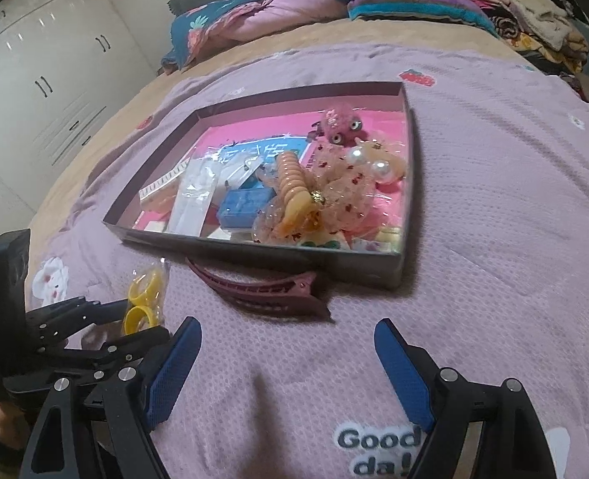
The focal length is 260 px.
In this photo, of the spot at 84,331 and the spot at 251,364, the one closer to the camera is the spot at 251,364.
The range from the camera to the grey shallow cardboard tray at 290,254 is 5.6 inches.
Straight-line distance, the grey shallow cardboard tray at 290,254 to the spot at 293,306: 1.2 inches.
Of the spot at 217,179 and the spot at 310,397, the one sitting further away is the spot at 217,179.
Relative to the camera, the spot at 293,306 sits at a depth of 5.7 inches.
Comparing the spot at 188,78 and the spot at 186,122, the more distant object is the spot at 188,78.
